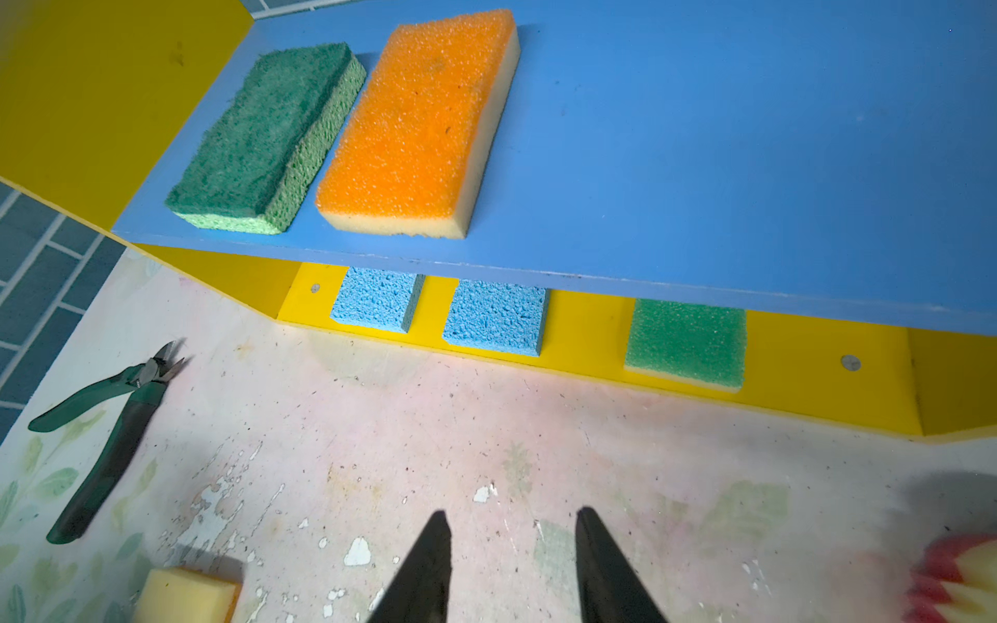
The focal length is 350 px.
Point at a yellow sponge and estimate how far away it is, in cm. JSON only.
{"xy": [185, 595], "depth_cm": 25.9}
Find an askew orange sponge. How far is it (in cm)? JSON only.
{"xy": [403, 178], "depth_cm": 14.9}
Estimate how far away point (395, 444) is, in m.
0.282
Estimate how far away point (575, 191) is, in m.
0.148
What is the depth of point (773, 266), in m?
0.116
